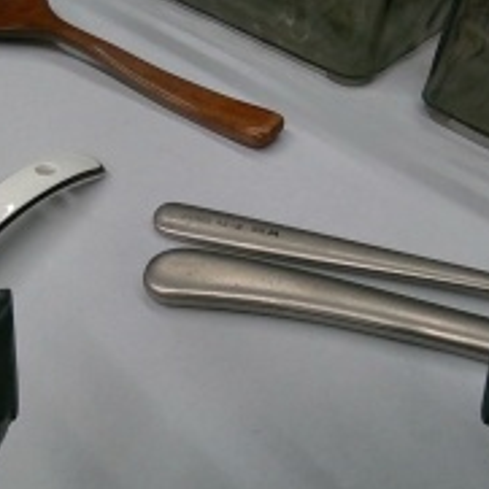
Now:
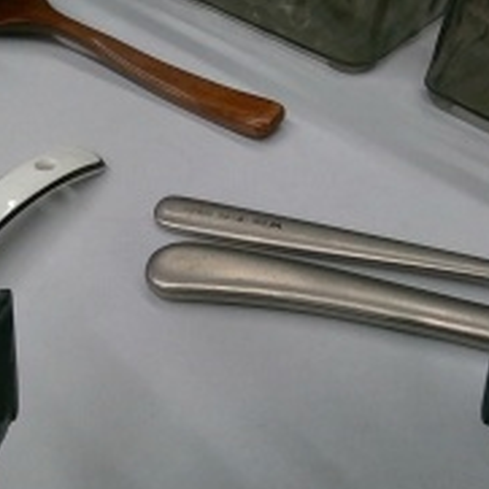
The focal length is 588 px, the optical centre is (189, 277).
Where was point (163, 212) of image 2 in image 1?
[162, 218]
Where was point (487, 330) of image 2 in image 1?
[483, 341]
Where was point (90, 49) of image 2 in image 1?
[92, 57]
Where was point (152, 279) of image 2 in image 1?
[150, 284]
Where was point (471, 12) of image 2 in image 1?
[468, 28]
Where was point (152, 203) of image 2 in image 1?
[151, 209]
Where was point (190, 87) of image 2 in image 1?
[191, 96]
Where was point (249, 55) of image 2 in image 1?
[250, 66]
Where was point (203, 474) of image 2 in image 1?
[198, 478]
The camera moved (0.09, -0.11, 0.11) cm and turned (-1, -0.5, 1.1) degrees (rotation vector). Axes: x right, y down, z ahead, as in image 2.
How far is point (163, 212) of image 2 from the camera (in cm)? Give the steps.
In image 1: (162, 218)
Lens distortion: small
Without the rotation = (162, 218) rotated by (1, 0.5, -1.1) degrees = (166, 208)
Parallax in y = 208 - 212 = -4 px, too small to triangulate
Depth by eye: about 17.4 cm
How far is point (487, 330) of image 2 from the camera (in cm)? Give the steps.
In image 1: (483, 341)
Lens distortion: small
Without the rotation = (483, 341) rotated by (1, 0.5, -1.1) degrees = (490, 325)
Parallax in y = 325 - 330 = -5 px, too small to triangulate
Depth by eye: about 14.3 cm
